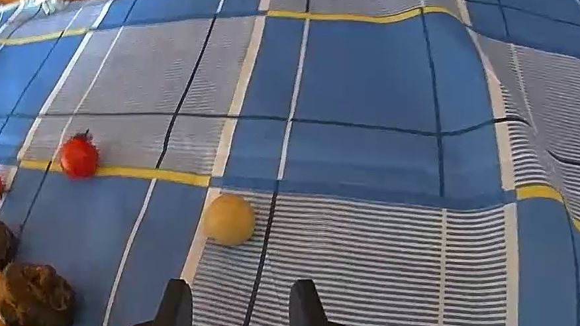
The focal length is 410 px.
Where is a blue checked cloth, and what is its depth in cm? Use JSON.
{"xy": [530, 187], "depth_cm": 17.2}
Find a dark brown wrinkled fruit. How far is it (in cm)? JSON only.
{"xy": [36, 301], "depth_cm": 19.1}
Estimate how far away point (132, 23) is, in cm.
35.4
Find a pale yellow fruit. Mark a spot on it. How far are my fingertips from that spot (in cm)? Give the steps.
Where the fingertips would meet: pixel (243, 295), depth ≈ 12.9 cm
Pale yellow fruit: pixel (228, 217), depth ≈ 21.1 cm
Forward = object depth - fingertip depth = 21.1 - 12.9 = 8.2 cm
Right of the fingertips ≈ -0.7 cm
Down from the fingertips ≈ -1.9 cm
Straight-line distance = sqrt(forward^2 + right^2 + down^2) = sqrt(8.2^2 + (-0.7)^2 + (-1.9)^2) = 8.4 cm
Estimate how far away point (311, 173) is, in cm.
23.2
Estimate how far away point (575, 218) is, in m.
0.177
